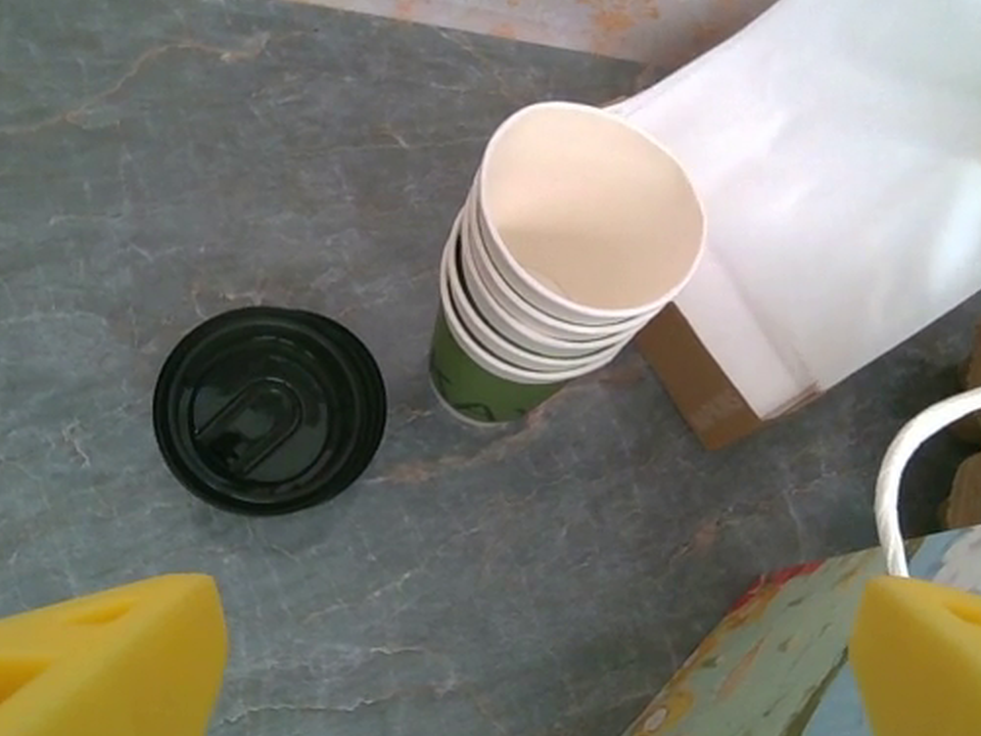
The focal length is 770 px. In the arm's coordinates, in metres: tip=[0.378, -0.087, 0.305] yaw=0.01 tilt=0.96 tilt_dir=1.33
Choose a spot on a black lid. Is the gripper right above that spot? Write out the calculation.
Black lid: pixel (269, 394)
Going straight down, the gripper lands at: (332, 685)
Error right in the picture ≈ -0.044 m
Error up in the picture ≈ 0.115 m
Picture right, in the arm's axes = (cos(yaw), sin(yaw)) = (cos(0.01), sin(0.01)) = (1.000, 0.010)
Picture up, in the arm's axes = (-sin(yaw), cos(yaw)) = (-0.010, 1.000)
Move = error right × picture right + error up × picture up = -0.044 × (1.000, 0.010) + 0.115 × (-0.010, 1.000) = (-0.045, 0.115) m
Goal = tip + move = (0.378, -0.087) + (-0.045, 0.115) = (0.333, 0.028) m
Length of the move = √((-0.045)² + 0.115²) = 0.123 m
Lined up (within 0.02 m)? 0.123 ≥ 0.02, so no
